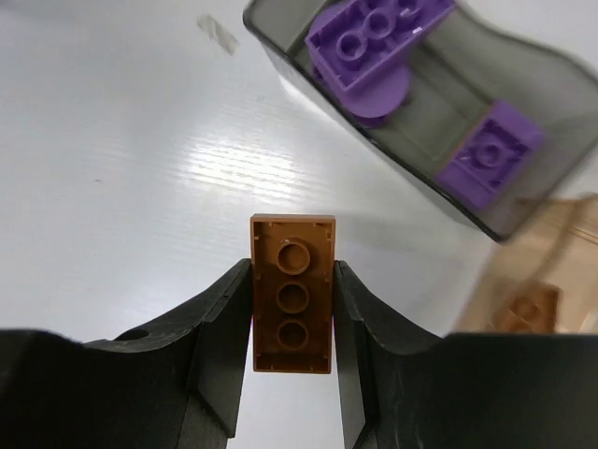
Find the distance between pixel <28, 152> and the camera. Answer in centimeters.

24.6

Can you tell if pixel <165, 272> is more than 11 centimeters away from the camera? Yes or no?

yes

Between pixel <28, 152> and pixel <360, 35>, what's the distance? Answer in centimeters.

23.1

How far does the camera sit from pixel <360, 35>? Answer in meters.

0.169

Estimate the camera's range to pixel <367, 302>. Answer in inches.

3.9

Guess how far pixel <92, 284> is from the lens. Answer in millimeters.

250

